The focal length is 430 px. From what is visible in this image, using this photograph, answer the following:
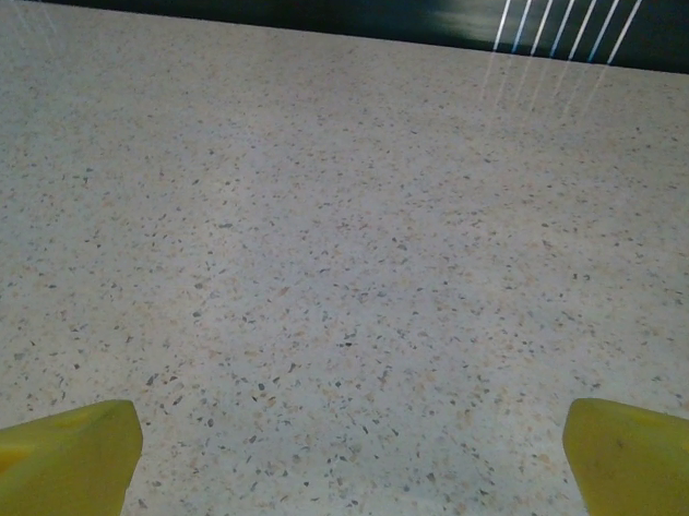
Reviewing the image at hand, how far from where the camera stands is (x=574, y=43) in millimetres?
412

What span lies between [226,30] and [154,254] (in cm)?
30.3

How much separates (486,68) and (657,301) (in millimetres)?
266

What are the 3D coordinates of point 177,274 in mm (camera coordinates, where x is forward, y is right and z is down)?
(222, -87, 9)

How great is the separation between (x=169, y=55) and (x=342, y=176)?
23.2 cm

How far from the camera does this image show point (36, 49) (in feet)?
1.271

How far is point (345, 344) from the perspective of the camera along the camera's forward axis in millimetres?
199

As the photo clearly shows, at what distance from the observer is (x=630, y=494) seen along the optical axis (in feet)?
0.240

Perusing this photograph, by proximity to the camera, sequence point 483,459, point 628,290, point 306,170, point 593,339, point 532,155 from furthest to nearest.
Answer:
point 532,155, point 306,170, point 628,290, point 593,339, point 483,459

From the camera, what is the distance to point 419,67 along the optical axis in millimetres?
390

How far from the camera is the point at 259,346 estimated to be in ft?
0.645

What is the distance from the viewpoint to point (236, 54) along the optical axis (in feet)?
1.296

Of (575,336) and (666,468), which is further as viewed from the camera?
(575,336)

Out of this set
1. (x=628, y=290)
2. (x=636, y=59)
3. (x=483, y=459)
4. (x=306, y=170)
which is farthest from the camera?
(x=636, y=59)

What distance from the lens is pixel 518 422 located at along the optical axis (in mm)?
177

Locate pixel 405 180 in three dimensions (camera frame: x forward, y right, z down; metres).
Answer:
(0.281, 0.040, -0.051)

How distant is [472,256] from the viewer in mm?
238

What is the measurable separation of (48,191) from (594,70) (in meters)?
0.462

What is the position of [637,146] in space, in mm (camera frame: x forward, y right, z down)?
(318, 219, -84)

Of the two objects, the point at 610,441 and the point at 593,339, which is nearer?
the point at 610,441

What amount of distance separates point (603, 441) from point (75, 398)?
19.0 cm

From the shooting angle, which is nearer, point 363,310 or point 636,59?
point 363,310

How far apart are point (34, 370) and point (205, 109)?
220mm
